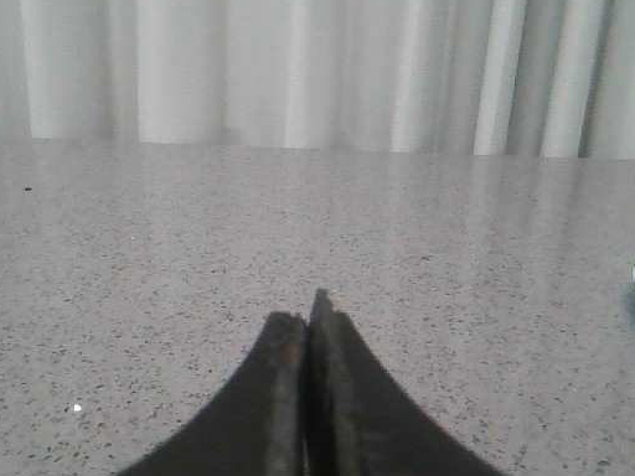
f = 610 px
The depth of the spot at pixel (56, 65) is 0.707 metres.
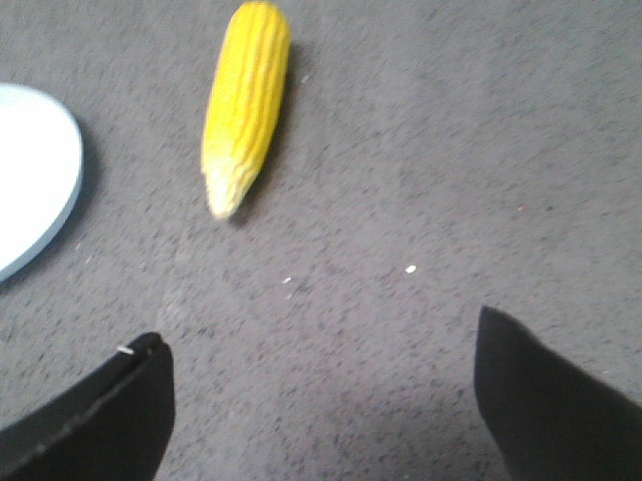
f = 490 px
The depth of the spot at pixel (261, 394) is 0.269 metres.
